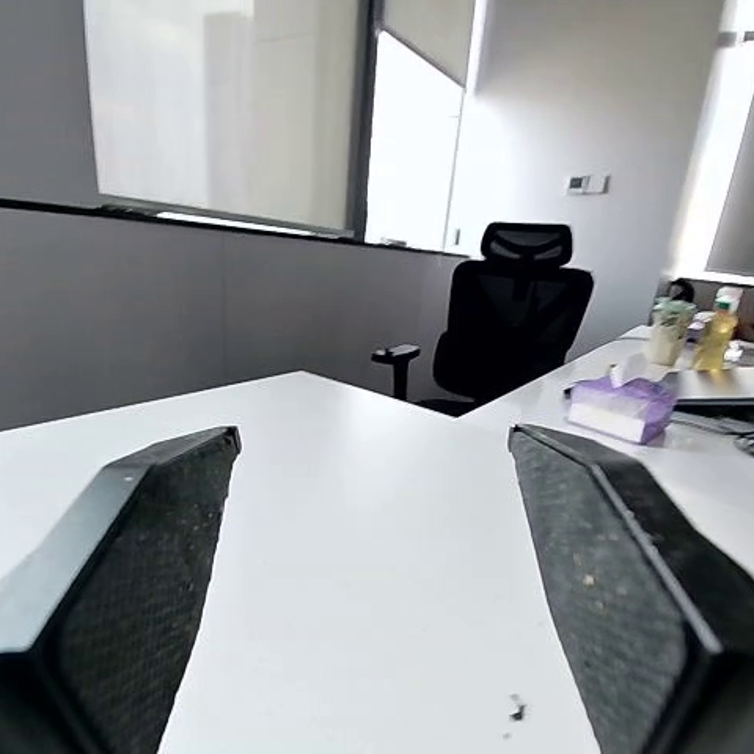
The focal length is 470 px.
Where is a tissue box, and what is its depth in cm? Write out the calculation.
Pixel: (633, 412)
Opposite edges: (571, 391), (667, 418)
Span in pixels = sqrt((667 - 571)^2 + (418 - 391)^2) = 100 px
True span ≈ 12.4 cm
Depth = focal length * true span / span in pixels = 470 * 12.4 / 100 = 58.3 cm
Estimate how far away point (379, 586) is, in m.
0.299
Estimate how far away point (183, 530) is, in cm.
7.5
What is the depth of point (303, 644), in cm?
25.1
